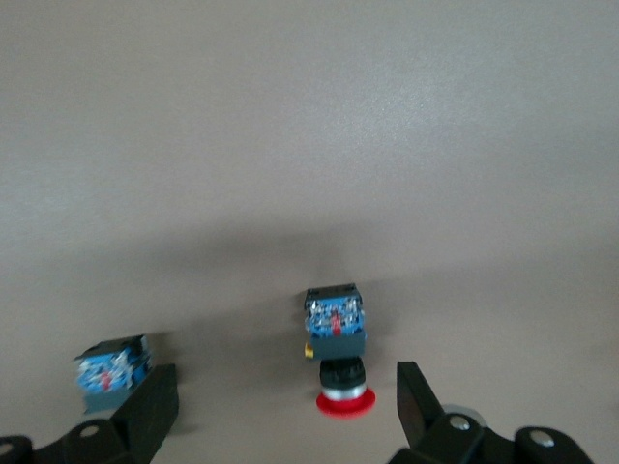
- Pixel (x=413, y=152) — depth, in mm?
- Its depth is about 236mm.
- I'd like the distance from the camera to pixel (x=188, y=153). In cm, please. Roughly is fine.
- The depth is 24cm.
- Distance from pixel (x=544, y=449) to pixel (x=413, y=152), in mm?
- Best guess: 179mm.
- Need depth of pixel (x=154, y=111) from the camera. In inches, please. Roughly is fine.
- 9in.
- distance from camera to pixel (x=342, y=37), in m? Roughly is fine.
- Looks like 0.23m.
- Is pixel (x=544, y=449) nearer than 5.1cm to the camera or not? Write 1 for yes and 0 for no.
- 0
